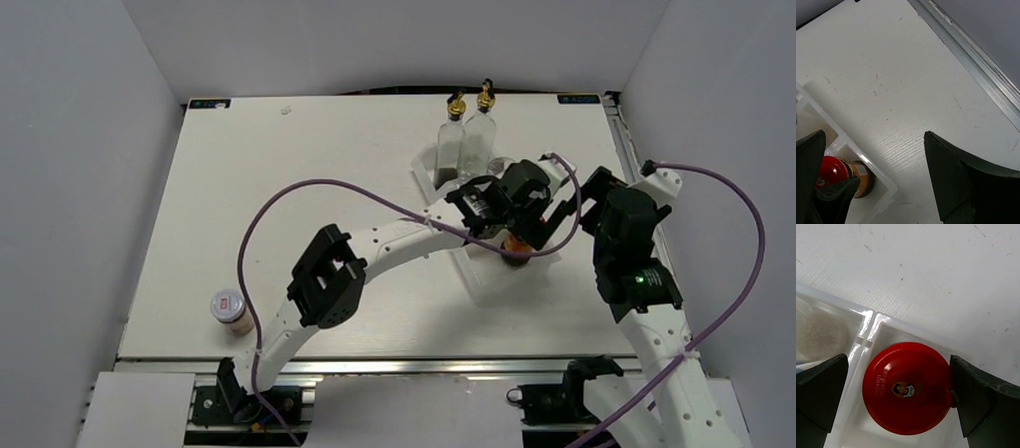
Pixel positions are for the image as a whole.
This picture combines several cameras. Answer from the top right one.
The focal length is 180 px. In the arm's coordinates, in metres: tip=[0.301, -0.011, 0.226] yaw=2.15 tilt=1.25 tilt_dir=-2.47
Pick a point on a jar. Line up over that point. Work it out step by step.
Jar: pixel (865, 182)
Going straight down, the gripper lands at: (912, 161)
Offset right in the image ≈ -0.066 m
Offset up in the image ≈ -0.037 m
Image right, in the arm's axes = (cos(yaw), sin(yaw)) = (cos(2.15), sin(2.15)) = (-0.547, 0.837)
Image up, in the arm's axes = (-sin(yaw), cos(yaw)) = (-0.837, -0.547)
Move = offset right * image right + offset up * image up = -0.066 * (-0.547, 0.837) + (-0.037) * (-0.837, -0.547) = (0.067, -0.035) m
Target = tip + move = (0.301, -0.011) + (0.067, -0.035) = (0.368, -0.046) m
Distance to move = sqrt(0.067^2 + (-0.035)^2) = 0.076 m
Lined up to begin with (within 0.02 m)? 0.076 >= 0.02, so no
